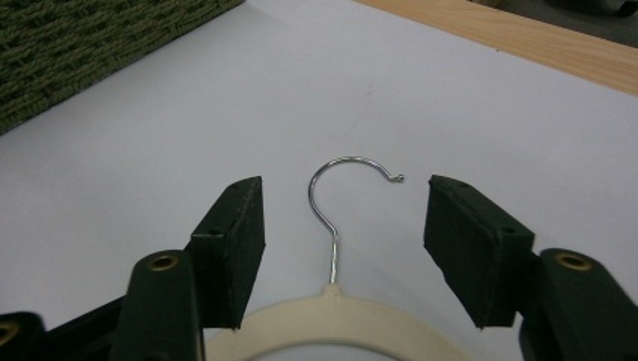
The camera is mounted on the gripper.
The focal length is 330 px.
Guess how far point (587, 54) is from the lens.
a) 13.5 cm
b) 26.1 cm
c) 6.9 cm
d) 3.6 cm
b
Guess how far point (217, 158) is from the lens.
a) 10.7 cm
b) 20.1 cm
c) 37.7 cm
b
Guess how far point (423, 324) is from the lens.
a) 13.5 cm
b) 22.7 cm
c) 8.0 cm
a
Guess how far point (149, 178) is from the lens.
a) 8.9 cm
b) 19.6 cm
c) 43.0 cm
b
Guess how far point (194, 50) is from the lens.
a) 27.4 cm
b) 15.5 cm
a
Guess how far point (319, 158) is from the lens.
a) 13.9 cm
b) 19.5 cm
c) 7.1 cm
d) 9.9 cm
b
